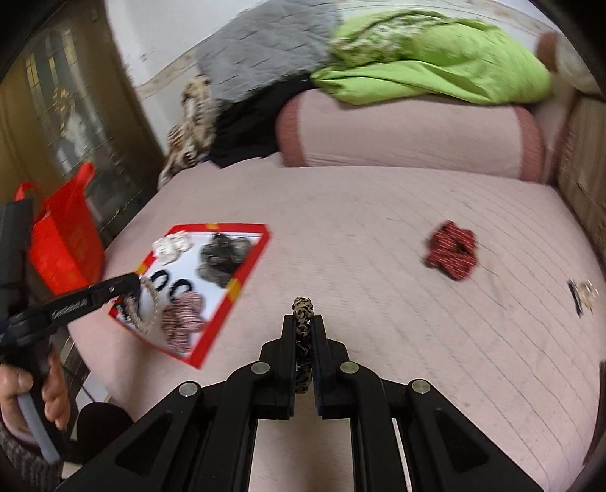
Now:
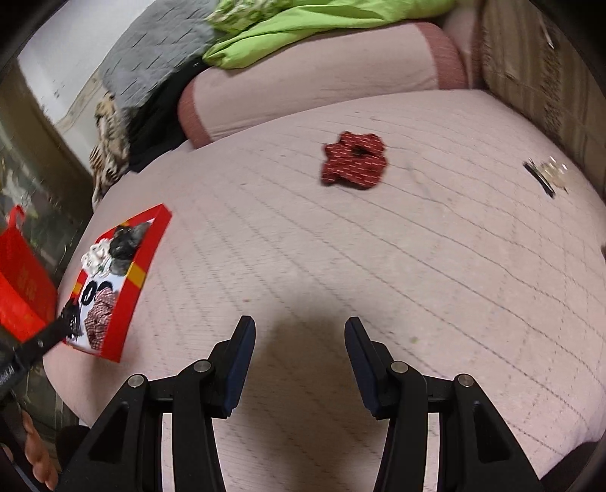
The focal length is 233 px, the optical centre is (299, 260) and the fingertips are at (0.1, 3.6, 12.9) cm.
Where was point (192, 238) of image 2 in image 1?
[297, 273]
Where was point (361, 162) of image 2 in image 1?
[460, 258]
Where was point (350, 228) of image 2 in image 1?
[441, 312]
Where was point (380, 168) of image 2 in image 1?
[471, 267]
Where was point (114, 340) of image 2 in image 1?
[200, 348]
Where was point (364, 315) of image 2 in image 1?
[441, 383]
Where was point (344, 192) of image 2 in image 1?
[440, 277]
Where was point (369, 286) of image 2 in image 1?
[447, 362]
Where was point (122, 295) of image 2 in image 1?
[219, 309]
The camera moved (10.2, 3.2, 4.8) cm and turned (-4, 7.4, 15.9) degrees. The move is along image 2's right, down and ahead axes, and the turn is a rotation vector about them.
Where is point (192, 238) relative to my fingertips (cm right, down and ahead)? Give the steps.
In image 1: (297, 273)
Lens distortion: too large to triangulate
Depth: about 29.4 cm
Right of the camera: about -14.6 cm
Down from the camera: about -3.0 cm
From the fingertips = (right, down, depth) - fingertips = (-14.6, -3.0, 29.4) - (0.1, 3.6, 12.9) = (-14.7, -6.6, 16.5) cm
Between the fingers? no
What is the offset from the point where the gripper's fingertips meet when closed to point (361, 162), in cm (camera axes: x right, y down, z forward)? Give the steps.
In image 1: (460, 258)
Lens distortion: too large to triangulate
Depth: about 23.2 cm
Right of the camera: about 6.8 cm
Down from the camera: about -10.7 cm
From the fingertips = (right, down, depth) - fingertips = (6.8, -10.7, 23.2) - (0.1, 3.6, 12.9) = (6.7, -14.3, 10.3) cm
Between the fingers? no
